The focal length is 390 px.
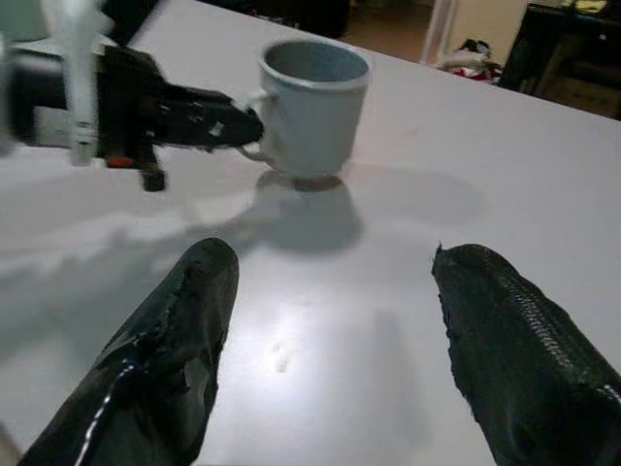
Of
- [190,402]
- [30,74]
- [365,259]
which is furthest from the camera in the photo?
[365,259]

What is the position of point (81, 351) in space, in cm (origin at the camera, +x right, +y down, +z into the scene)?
(-11.9, 6.4, 20.4)

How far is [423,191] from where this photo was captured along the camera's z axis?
0.325 meters

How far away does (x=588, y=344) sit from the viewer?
0.202 feet

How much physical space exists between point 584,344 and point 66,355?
22.5 cm

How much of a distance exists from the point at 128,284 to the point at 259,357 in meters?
0.095

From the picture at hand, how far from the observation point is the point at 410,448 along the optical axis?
0.176 meters

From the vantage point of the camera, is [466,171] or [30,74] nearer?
[30,74]

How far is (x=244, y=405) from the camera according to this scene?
0.611 feet

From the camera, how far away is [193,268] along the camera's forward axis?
0.079 metres

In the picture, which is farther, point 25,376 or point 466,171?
point 466,171

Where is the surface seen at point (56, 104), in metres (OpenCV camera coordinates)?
(-0.119, -0.058, 0.183)

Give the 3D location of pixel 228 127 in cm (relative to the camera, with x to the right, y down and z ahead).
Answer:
(-5.0, -6.2, 24.2)

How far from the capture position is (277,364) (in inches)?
7.98

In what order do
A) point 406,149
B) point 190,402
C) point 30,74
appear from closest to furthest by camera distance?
1. point 190,402
2. point 30,74
3. point 406,149

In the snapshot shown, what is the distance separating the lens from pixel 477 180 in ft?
1.126

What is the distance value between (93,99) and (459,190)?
27.2cm

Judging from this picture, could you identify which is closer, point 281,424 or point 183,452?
point 183,452

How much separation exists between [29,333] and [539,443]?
0.238 metres

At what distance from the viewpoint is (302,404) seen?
189mm

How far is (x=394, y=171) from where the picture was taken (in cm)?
34.1

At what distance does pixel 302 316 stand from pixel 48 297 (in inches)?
5.80

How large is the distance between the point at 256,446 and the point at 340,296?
96 millimetres
